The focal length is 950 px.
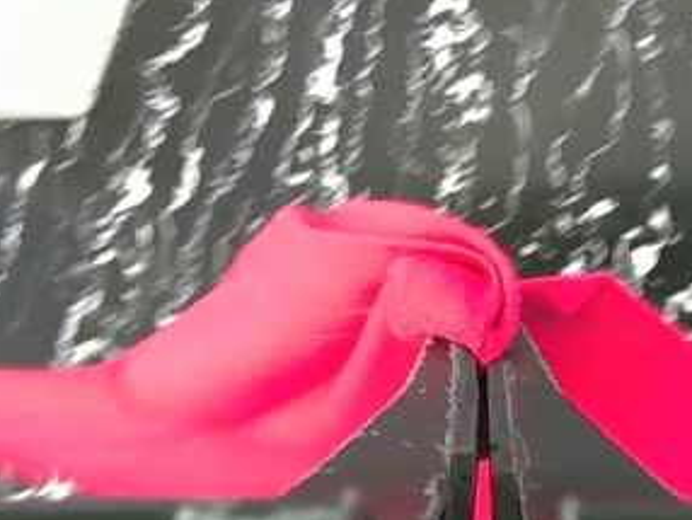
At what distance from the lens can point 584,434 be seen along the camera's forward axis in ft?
0.31

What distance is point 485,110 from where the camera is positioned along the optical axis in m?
0.69

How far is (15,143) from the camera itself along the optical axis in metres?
0.92

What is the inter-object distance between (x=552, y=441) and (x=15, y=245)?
2.754ft

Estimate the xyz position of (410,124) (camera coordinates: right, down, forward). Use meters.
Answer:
(0.050, -0.104, 0.723)

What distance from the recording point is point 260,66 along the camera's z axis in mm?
815

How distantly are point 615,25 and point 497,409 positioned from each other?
2.024 feet

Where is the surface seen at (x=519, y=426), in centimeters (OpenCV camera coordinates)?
(1.8, 1.7, 9.8)

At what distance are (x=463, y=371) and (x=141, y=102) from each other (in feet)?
2.58

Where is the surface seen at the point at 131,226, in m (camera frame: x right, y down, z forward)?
(-0.174, -0.029, 0.820)

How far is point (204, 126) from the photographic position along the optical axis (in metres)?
0.82

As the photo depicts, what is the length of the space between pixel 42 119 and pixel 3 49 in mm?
107

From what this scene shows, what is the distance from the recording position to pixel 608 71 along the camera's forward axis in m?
0.66

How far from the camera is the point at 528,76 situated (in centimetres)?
68.7

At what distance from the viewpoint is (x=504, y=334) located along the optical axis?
13.4 centimetres

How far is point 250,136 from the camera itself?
79.3cm

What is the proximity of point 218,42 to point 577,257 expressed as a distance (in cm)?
39.7
